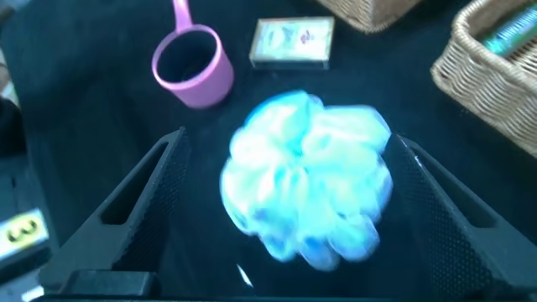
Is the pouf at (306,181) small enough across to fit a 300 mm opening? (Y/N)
Y
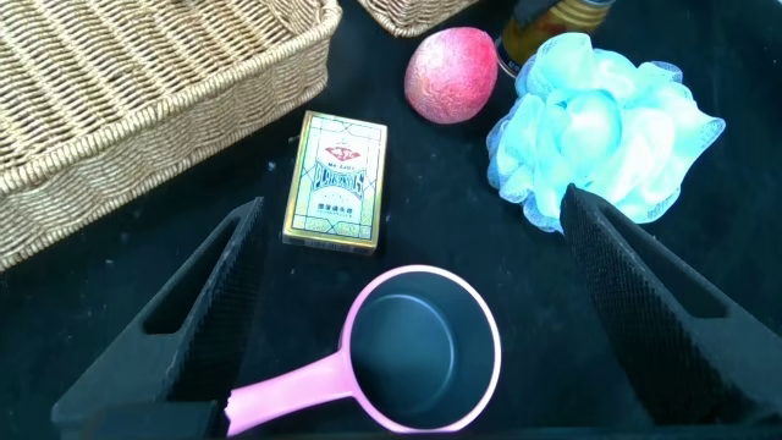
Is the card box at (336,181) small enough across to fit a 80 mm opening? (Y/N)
Y
